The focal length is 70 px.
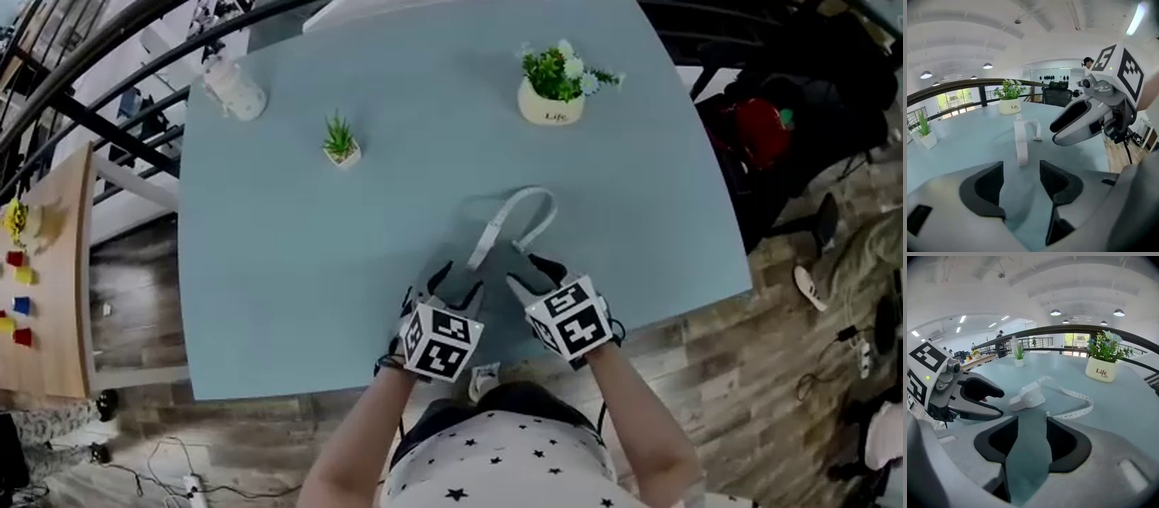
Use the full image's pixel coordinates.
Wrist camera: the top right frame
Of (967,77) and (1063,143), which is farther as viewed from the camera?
(967,77)

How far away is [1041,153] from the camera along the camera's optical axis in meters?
0.157

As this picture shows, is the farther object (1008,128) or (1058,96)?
(1058,96)

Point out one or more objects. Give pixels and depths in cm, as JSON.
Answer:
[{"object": "case", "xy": [1021, 144], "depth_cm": 12.9}]

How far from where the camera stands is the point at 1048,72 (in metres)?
3.895

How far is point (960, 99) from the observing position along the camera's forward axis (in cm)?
355.5

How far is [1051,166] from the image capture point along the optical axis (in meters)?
0.079

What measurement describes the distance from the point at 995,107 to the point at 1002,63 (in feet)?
14.709

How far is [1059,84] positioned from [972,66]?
539.2 centimetres

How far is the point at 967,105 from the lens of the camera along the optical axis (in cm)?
51.8

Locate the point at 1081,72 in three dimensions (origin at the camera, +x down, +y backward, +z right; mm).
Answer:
(-2810, -3200, 2670)

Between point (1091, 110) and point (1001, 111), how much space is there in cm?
39.2

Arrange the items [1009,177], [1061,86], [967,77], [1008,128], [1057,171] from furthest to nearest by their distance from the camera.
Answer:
1. [967,77]
2. [1061,86]
3. [1008,128]
4. [1009,177]
5. [1057,171]

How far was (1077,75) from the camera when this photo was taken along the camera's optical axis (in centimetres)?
338.6

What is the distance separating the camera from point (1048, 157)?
5.87 inches

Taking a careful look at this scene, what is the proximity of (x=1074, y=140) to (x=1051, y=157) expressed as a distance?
0.062 m

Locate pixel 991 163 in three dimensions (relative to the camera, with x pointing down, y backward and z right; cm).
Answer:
(7.2, -12.1, -7.7)

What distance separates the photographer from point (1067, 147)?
17.7 centimetres
